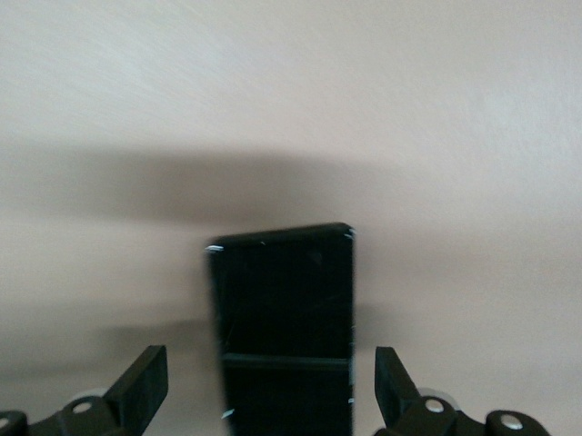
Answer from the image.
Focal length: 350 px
The estimated distance from pixel [261, 64] to the long phone @ [284, 331] is 4.7 in.
The estimated depth of the long phone @ [284, 331] from the camera is 6.5 in.
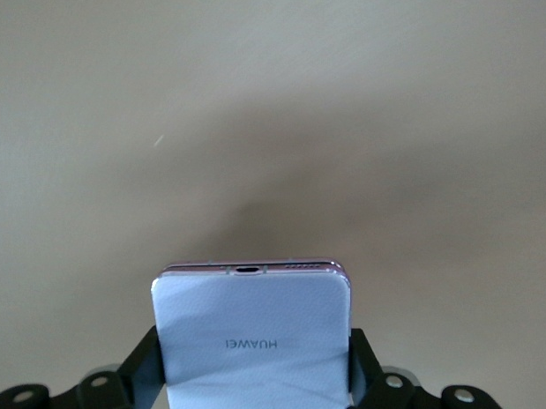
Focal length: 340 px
The estimated distance from pixel [279, 122] to the pale lavender-white phone @ [252, 338] is 5.6 in.
The estimated depth of the pale lavender-white phone @ [252, 338] from the camera is 4.9 in.
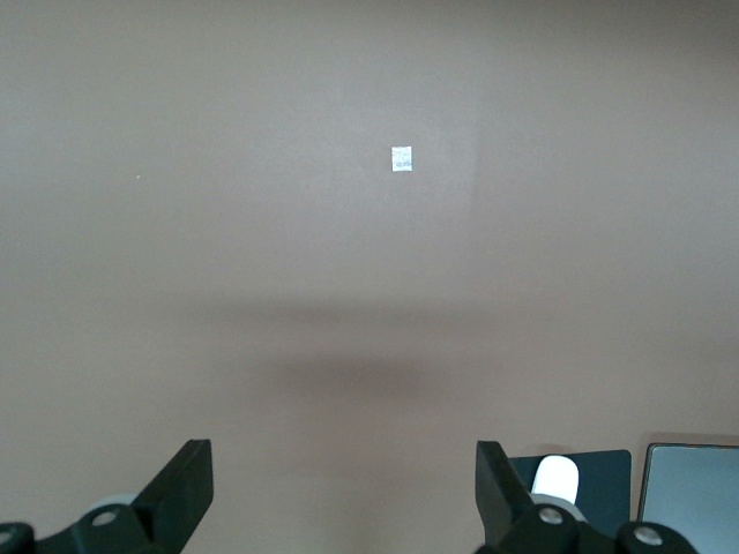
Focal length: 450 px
The estimated distance from the shut silver laptop @ [693, 485] to pixel [243, 113] is 30.5 in.
The estimated depth of the shut silver laptop @ [693, 485] from the camera is 24.1 in.
